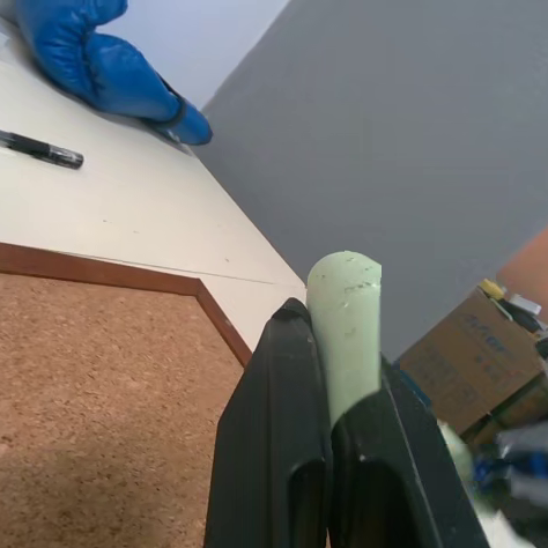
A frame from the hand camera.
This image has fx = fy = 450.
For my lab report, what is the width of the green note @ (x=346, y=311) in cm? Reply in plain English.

The breadth of the green note @ (x=346, y=311) is about 1.0 cm.

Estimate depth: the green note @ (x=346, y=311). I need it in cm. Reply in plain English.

Along the camera's viewing axis, the green note @ (x=346, y=311) is 7.6 cm out.

